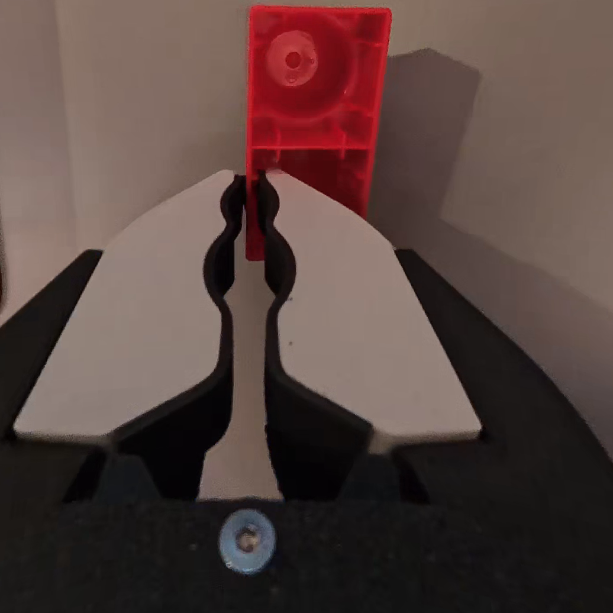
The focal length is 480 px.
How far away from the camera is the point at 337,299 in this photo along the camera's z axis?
86 mm

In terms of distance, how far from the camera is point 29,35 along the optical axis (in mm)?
191

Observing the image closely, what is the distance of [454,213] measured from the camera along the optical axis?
0.150 meters

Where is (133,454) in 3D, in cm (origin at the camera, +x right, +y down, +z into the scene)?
(-2.4, 1.9, 6.7)

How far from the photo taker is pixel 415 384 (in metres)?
0.075

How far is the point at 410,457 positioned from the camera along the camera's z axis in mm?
68

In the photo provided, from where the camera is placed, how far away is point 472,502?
64 mm

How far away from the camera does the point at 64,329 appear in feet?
0.249

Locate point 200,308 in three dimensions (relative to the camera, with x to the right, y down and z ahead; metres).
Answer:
(-0.019, 0.000, 0.082)

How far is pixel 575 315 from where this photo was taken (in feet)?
0.488

